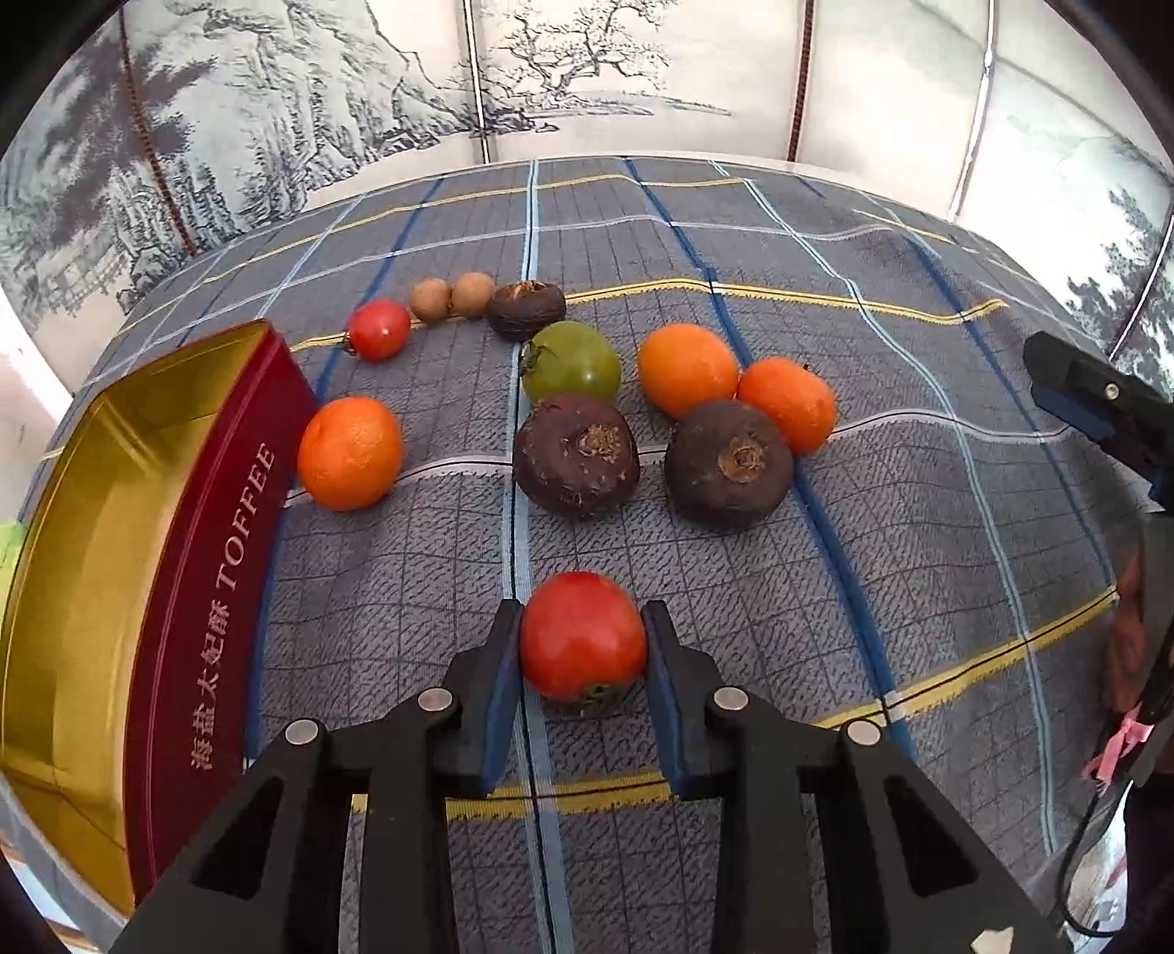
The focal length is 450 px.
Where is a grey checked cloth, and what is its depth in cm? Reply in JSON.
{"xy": [844, 587], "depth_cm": 12.9}
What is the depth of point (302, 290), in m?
0.265
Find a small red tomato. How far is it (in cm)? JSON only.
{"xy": [378, 329], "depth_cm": 18.6}
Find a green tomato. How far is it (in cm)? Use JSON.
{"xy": [572, 359], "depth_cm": 15.1}
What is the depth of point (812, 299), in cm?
22.8
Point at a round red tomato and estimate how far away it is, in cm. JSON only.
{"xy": [583, 635], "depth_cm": 9.4}
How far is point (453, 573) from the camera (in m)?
0.140
